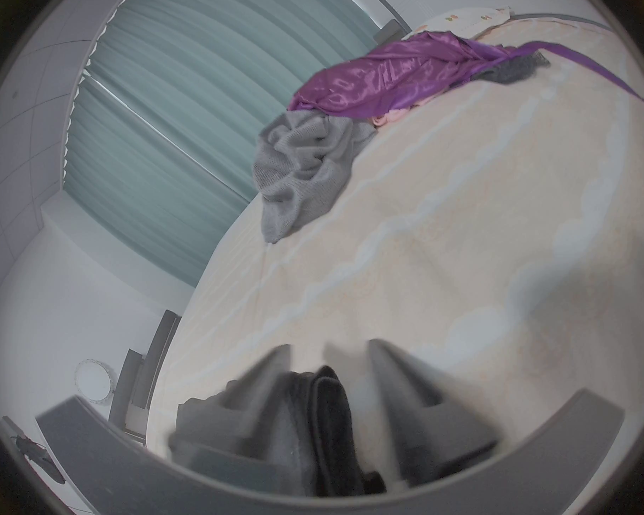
[request] Could you tell me how far apart the spot at pixel x=319, y=115 and the spot at pixel x=291, y=230 really are?
[reply] approx. 17 cm
[request] How far away from the viewer does the spot at pixel x=447, y=332 sit?
[reply] approx. 6 cm
[request] Of the two, the spot at pixel x=369, y=153 and the spot at pixel x=371, y=172, which is closest to the camera?
[reply] the spot at pixel x=371, y=172
[request] What's the camera's distance to the spot at pixel x=264, y=344?
[reply] approx. 15 cm
[request] how far is the spot at pixel x=356, y=184 from the spot at pixel x=369, y=153 in real life
[reply] approx. 7 cm
[request] Could you estimate how far the spot at pixel x=291, y=230 is from the camera?
[reply] approx. 24 cm
